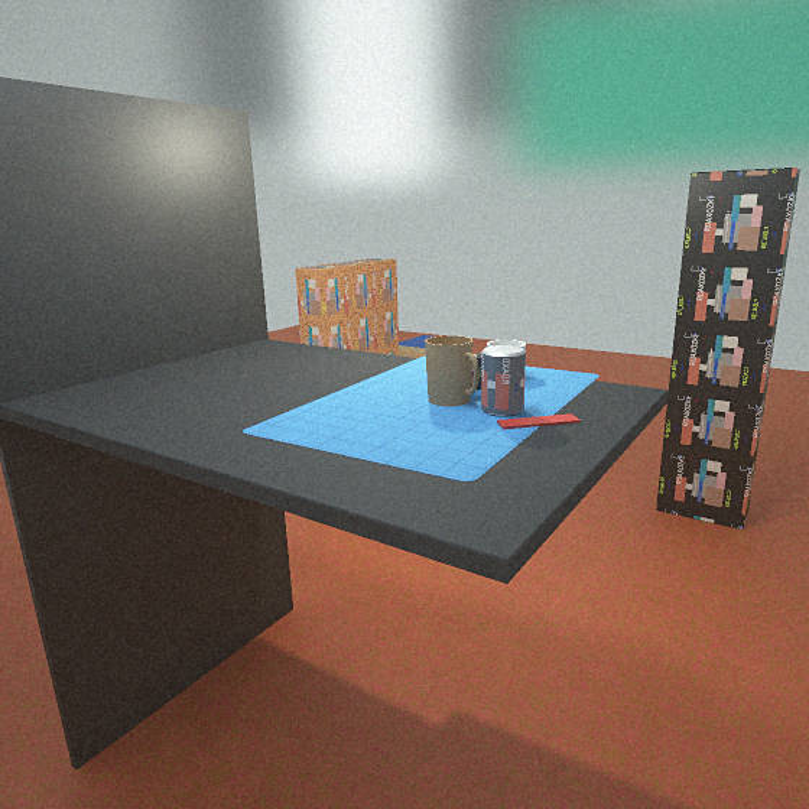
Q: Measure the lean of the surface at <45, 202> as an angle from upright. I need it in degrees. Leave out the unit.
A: 0
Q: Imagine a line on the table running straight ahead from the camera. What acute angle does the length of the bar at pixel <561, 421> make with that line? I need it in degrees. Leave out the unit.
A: 80
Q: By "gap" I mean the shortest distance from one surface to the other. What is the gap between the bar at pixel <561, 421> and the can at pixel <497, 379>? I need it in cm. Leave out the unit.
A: 2
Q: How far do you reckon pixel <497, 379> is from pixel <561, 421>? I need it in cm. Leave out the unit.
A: 12
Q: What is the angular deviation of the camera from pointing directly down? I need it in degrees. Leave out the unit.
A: 73
